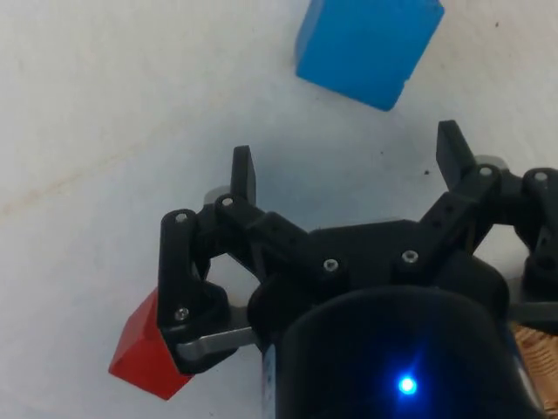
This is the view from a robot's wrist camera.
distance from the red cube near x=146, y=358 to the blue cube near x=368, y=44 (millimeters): 245
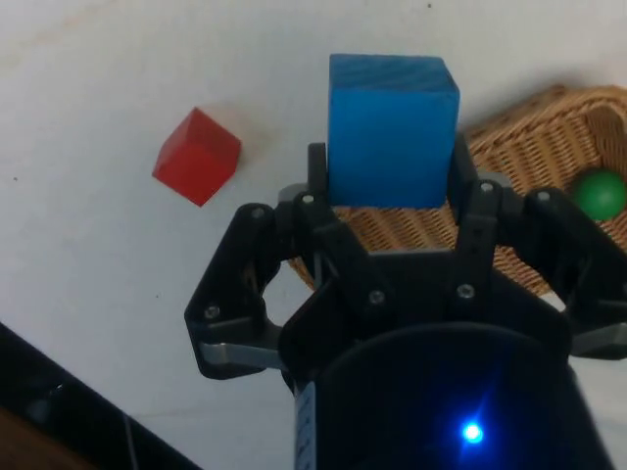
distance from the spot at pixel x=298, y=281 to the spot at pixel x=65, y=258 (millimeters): 238
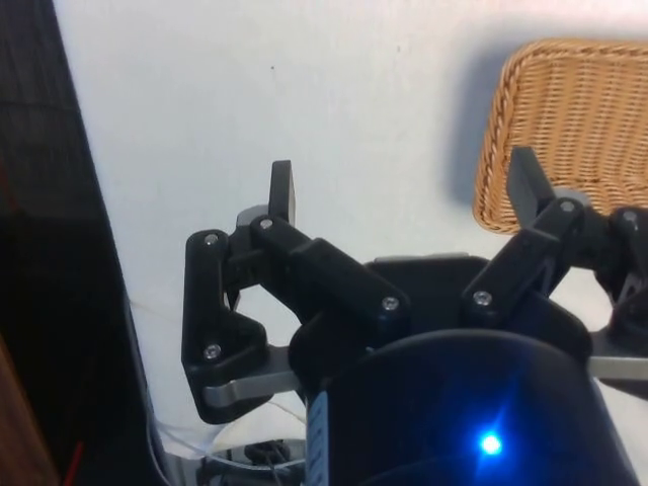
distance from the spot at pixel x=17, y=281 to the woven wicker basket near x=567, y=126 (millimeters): 1354
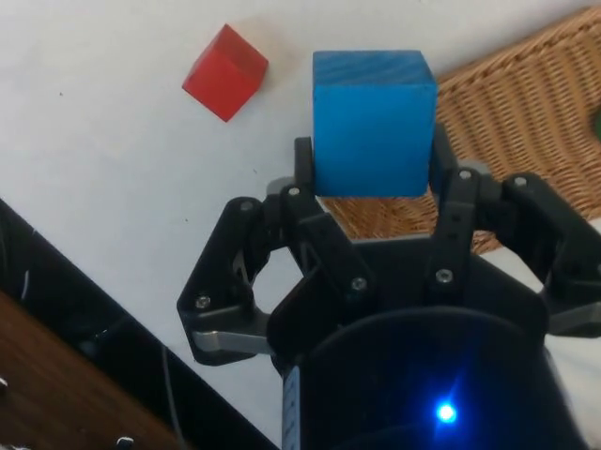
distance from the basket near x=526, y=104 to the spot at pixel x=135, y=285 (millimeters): 510
